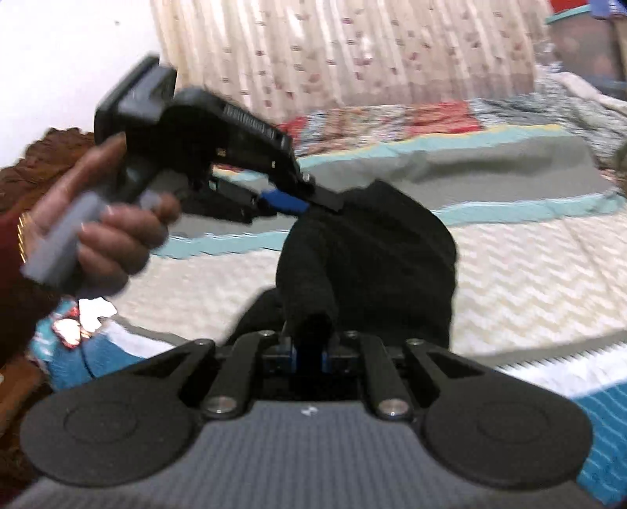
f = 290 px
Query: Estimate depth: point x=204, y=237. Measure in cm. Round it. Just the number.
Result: 77
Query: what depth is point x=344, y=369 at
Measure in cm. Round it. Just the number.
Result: 9
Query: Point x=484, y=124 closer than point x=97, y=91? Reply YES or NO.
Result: YES
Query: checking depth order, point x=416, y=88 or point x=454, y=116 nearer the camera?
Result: point x=454, y=116
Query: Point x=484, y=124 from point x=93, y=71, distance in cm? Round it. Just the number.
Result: 169
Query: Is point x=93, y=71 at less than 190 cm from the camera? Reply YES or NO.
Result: YES
